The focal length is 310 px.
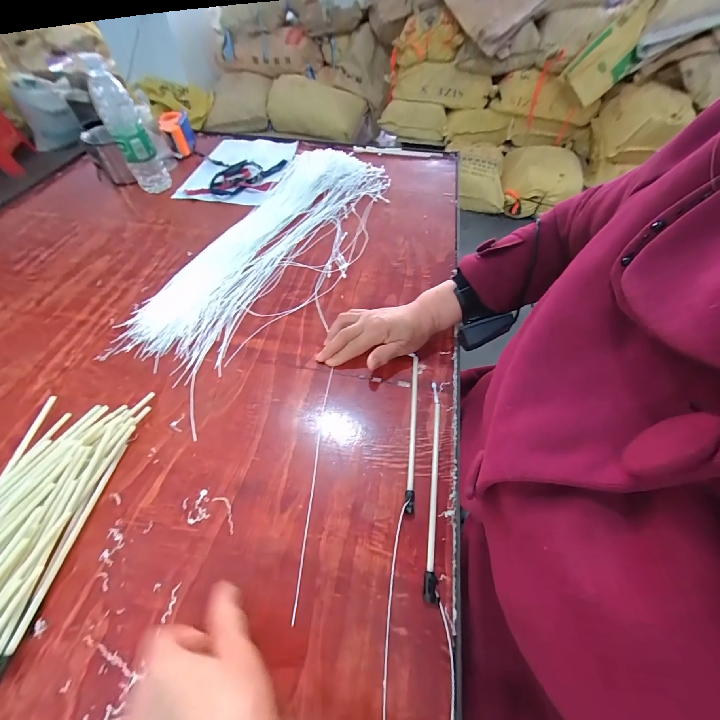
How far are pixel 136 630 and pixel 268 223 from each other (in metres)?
0.63

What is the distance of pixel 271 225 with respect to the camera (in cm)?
63.6

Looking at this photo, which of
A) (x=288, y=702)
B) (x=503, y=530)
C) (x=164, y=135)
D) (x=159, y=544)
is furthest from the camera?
(x=164, y=135)

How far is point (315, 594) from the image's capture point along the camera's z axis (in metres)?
0.29

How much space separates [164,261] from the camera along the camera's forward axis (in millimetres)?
539

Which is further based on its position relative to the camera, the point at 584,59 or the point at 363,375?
the point at 584,59

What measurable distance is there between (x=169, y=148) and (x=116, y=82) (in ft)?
0.63

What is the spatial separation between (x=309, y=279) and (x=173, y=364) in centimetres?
24.4

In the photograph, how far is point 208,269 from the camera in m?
0.52

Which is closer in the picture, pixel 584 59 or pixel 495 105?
pixel 584 59

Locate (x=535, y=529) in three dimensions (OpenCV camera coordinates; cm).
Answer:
(9.3, 9.0, 16.3)

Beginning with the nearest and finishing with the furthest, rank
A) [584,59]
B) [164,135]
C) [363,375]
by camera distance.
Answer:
[363,375], [164,135], [584,59]

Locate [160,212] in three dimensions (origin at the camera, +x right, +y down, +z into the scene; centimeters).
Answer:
(-41.9, -31.0, 64.6)

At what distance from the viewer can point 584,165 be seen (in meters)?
1.86

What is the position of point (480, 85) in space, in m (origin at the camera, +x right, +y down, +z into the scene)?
(0.742, -1.693, 1.898)

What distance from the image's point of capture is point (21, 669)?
0.834ft

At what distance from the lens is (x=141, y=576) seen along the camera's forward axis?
292 millimetres

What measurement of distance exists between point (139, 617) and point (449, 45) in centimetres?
270.6

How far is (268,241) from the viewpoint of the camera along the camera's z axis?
1.860 feet

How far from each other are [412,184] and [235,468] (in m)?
0.67

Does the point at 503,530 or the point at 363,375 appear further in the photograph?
the point at 363,375

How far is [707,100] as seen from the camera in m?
1.48

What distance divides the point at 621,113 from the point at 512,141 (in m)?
0.61
